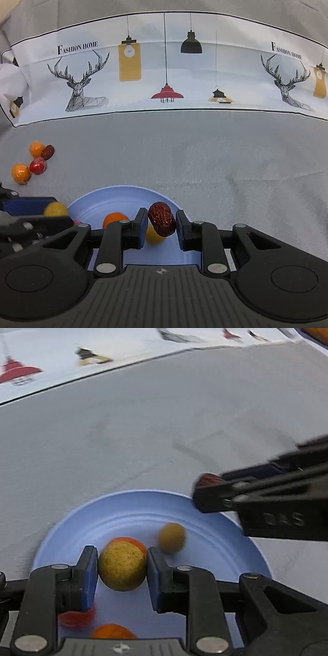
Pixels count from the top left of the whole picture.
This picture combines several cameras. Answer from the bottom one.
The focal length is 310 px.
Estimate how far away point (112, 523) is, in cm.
27.6
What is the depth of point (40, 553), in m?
0.226
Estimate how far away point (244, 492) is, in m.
0.156
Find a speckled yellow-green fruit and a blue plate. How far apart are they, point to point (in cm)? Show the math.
Speckled yellow-green fruit: at (122, 564), depth ≈ 14.0 cm
Blue plate: at (215, 530), depth ≈ 27.8 cm
Gap across the image ≈ 8.7 cm
Depth gap = 27.8 − 14.0 = 13.8 cm
Total distance = √(gap across the image² + depth gap²) = √(8.7² + 13.8²) = 16.3 cm
